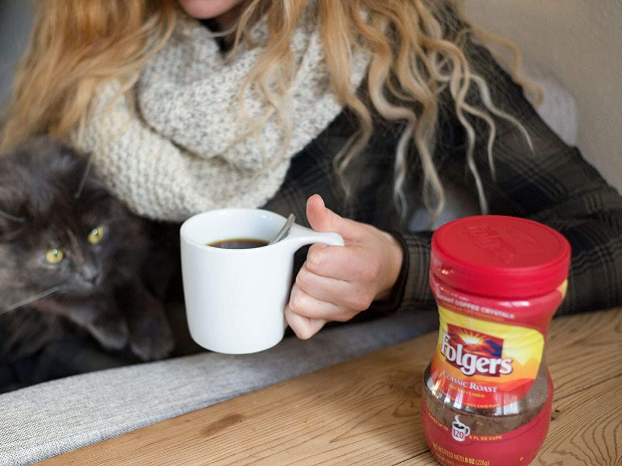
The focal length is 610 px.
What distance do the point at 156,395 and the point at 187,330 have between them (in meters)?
0.24

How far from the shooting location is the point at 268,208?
3.13 ft

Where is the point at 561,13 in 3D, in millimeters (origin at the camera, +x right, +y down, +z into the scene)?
(412, -362, 999)

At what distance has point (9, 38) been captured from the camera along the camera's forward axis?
1538 millimetres

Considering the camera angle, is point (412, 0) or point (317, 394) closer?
point (317, 394)

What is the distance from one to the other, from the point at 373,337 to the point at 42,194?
0.52 metres

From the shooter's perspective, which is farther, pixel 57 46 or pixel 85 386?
pixel 57 46

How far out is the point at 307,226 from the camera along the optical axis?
965 mm

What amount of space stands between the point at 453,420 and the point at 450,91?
577 millimetres

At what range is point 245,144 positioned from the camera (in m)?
0.88

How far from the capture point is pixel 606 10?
925 millimetres

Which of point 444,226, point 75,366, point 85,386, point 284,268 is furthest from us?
point 75,366

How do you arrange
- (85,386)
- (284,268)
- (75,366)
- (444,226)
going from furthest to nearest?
1. (75,366)
2. (85,386)
3. (284,268)
4. (444,226)

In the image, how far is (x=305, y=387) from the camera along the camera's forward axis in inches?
26.1

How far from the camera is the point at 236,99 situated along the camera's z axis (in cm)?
88

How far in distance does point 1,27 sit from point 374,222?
117 cm

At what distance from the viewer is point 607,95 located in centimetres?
96

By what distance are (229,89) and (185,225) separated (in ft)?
1.00

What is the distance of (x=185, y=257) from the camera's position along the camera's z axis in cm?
63

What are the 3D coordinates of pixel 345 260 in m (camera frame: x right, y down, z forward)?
(0.04, 0.03, 0.65)

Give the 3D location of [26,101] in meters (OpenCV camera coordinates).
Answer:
(-0.48, -0.22, 1.02)

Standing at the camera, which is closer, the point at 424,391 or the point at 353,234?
the point at 424,391

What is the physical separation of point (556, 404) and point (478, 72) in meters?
0.53
